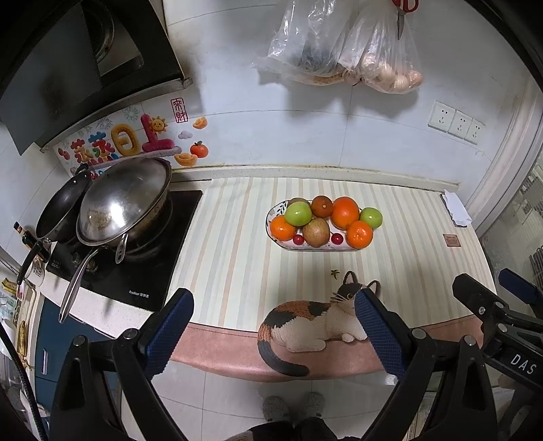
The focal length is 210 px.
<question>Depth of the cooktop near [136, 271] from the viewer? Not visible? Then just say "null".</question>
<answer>0.468 m.</answer>
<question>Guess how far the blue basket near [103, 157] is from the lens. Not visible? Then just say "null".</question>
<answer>null</answer>
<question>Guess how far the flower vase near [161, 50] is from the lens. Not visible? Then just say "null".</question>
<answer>null</answer>
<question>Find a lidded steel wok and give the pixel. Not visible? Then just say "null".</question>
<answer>[126, 200]</answer>
